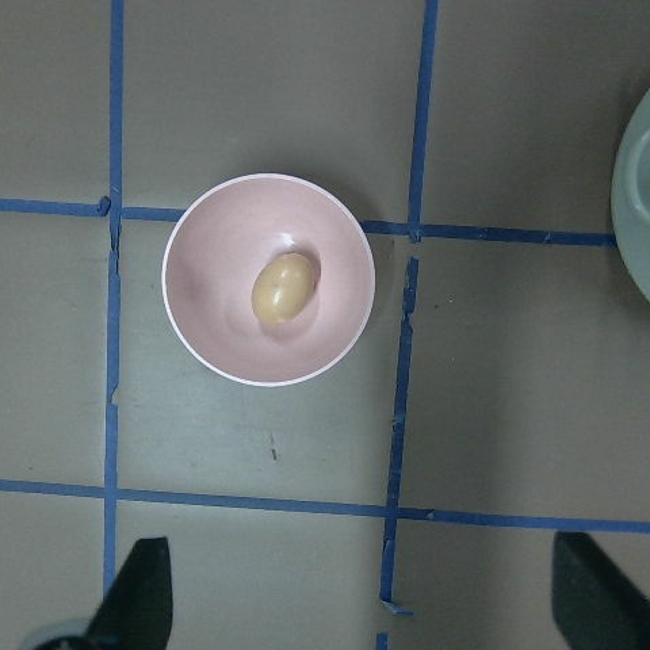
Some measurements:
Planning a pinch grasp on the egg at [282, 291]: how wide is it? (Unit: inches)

2.2 inches

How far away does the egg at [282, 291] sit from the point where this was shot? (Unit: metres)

0.463 metres

